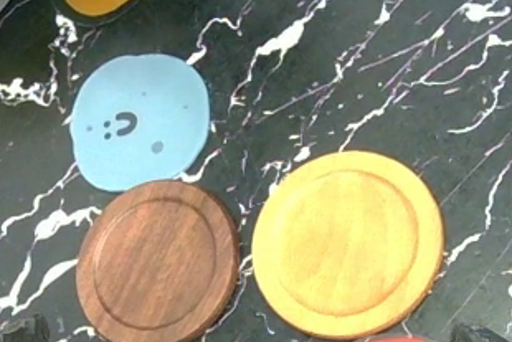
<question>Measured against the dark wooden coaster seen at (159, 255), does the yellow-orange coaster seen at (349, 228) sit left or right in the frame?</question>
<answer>right</answer>
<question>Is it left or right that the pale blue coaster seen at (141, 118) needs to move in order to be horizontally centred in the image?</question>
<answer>right</answer>
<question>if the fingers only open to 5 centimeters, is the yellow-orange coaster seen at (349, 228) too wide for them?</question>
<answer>yes</answer>
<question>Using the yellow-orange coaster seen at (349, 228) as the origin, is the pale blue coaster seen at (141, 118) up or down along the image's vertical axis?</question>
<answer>up</answer>
